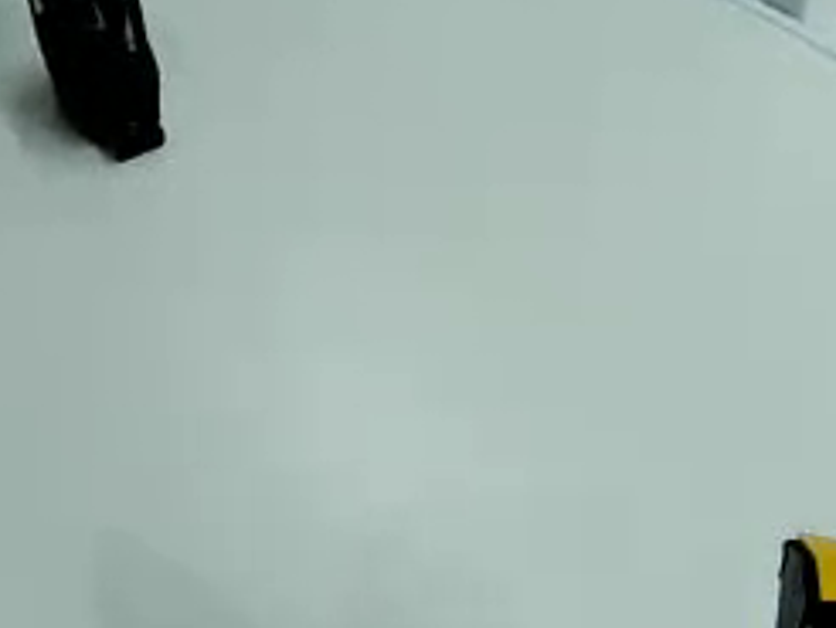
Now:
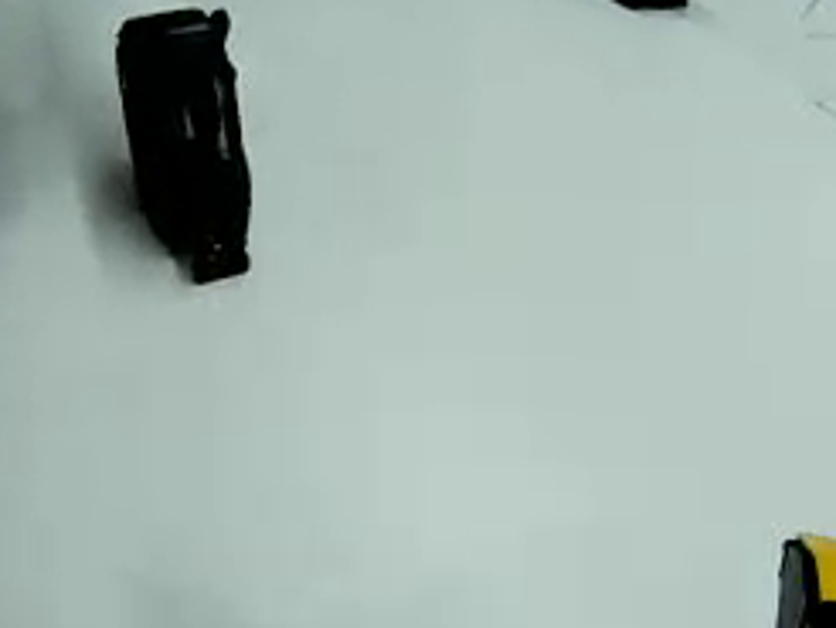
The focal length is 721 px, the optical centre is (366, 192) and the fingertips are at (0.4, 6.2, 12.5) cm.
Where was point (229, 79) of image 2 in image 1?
out of view
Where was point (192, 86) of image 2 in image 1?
out of view
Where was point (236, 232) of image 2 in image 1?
[149, 113]
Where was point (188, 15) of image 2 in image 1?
out of view
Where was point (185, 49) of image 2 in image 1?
out of view
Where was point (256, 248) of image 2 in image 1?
[170, 129]
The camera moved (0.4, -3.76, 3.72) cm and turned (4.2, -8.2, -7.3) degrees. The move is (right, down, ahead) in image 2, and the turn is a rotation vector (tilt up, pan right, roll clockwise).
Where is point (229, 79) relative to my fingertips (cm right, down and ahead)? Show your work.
Same point in image 1: out of view, so can't triangulate
Estimated depth ≈ 28.7 cm
Right of the camera ≈ -5.6 cm
Down from the camera ≈ -4.6 cm
Offset = (right, down, depth) - fingertips = (-5.6, -4.6, 28.7) - (0.4, 6.2, 12.5) = (-6.0, -10.8, 16.2) cm
If I closed now, would that point be between the fingertips? no
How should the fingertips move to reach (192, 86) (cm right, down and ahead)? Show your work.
Same point in image 1: out of view, so can't triangulate
Estimated depth ≈ 27.3 cm
Right of the camera ≈ -6.8 cm
Down from the camera ≈ -4.1 cm
Offset = (right, down, depth) - fingertips = (-6.8, -4.1, 27.3) - (0.4, 6.2, 12.5) = (-7.2, -10.3, 14.8) cm
If I closed now, would that point be between the fingertips? no
